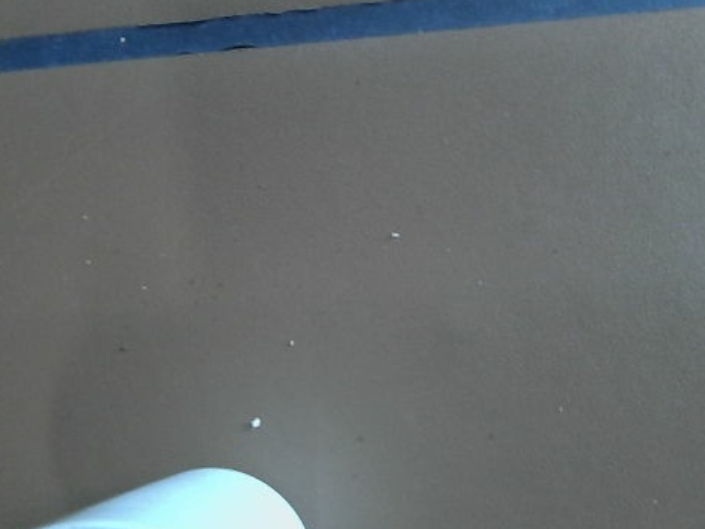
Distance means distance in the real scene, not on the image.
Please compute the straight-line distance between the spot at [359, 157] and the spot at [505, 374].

74 mm

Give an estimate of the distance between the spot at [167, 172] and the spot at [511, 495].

135 mm

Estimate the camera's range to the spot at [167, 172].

203 mm

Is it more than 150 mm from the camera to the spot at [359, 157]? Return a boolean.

True

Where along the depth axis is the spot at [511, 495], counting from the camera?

197 mm

